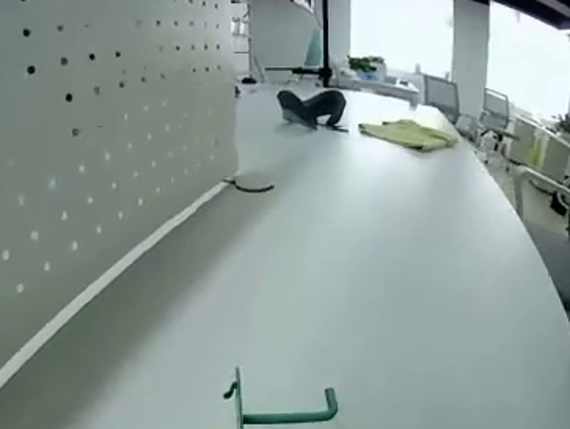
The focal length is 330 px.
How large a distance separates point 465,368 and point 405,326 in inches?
2.20

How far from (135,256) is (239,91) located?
1306 millimetres

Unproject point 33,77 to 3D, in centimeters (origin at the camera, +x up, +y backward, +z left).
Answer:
(9.5, -14.8, 14.4)

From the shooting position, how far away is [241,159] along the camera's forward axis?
0.529 m

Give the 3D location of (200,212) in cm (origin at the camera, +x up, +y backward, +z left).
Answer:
(0.3, -35.9, 9.3)

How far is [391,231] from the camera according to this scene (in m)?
0.344

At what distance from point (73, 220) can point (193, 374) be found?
138 millimetres

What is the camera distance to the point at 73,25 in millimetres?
165

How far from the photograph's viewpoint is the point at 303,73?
1.950 meters

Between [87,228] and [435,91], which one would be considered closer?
[87,228]

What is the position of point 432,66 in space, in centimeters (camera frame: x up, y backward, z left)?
(238.3, -447.9, -234.5)

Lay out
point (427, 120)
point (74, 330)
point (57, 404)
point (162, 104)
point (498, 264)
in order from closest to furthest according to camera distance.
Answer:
point (57, 404)
point (74, 330)
point (162, 104)
point (498, 264)
point (427, 120)

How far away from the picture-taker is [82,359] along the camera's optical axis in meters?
0.172

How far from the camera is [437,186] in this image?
0.491 m

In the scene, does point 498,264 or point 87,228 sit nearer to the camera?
point 87,228

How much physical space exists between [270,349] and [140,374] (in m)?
0.084

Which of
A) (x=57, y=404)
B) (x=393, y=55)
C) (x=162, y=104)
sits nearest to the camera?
(x=57, y=404)

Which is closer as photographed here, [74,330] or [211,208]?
[74,330]

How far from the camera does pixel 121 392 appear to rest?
15.6 centimetres

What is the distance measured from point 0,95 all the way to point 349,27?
5.399 metres

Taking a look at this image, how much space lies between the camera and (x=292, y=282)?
0.850ft

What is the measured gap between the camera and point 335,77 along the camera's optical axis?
123.41 inches

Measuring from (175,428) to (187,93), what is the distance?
0.292 m
